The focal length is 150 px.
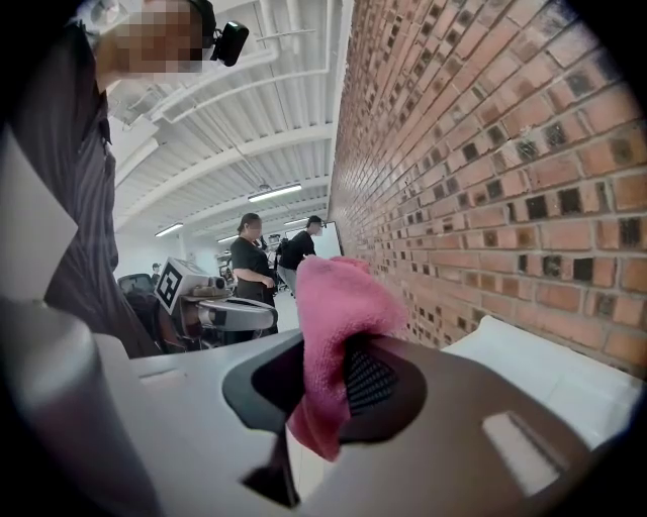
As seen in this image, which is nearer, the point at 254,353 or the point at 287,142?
the point at 254,353

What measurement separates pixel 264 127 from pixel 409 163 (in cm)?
217.1

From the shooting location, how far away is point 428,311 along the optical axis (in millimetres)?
655

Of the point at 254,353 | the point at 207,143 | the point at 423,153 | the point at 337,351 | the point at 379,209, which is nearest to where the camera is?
the point at 254,353

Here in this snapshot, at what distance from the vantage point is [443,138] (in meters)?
0.34

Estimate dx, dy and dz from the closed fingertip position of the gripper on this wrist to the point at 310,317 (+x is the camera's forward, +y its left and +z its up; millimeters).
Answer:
(-16, 3, 14)

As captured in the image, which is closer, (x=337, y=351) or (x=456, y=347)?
(x=337, y=351)

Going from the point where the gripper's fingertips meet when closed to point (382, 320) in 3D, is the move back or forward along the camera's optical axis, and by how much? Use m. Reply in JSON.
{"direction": "back", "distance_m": 0.024}

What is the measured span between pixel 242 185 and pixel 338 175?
2295 millimetres

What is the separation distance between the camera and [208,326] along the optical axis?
0.17m

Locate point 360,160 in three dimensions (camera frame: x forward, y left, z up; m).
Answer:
(1.113, -0.276, 0.778)

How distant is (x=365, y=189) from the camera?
1.19 metres

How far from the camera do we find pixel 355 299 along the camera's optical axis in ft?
0.29

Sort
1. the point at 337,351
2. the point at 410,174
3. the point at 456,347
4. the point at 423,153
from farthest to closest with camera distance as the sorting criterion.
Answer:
1. the point at 410,174
2. the point at 423,153
3. the point at 456,347
4. the point at 337,351

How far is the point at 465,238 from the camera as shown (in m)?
0.38

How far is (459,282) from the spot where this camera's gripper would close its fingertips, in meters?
0.58

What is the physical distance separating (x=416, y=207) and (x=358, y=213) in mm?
995

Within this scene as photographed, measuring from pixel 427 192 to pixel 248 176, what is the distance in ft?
10.92

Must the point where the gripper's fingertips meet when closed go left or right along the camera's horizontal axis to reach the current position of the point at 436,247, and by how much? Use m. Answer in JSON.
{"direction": "right", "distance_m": 0.447}

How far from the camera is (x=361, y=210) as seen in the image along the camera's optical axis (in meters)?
1.45

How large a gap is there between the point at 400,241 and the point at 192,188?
3.84 m

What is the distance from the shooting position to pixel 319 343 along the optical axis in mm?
81

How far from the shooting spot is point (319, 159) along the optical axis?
9.061ft

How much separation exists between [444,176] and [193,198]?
4.40 metres

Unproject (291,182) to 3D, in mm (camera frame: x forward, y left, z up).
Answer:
(3489, 853, 1795)

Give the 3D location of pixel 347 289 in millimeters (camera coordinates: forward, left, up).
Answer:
(95, -13, -22)
